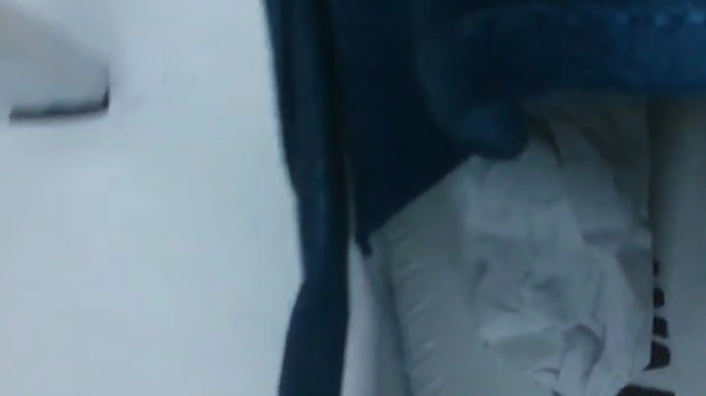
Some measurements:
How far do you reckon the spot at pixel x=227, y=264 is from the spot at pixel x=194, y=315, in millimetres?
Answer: around 14 mm
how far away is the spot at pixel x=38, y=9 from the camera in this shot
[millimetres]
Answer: around 258 mm
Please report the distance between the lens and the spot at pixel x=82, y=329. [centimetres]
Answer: around 25.5 cm
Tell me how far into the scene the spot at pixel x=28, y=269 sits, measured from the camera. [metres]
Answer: around 0.256 m
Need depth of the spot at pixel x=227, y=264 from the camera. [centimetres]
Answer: around 25.5 cm
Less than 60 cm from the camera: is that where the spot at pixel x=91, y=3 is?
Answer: yes
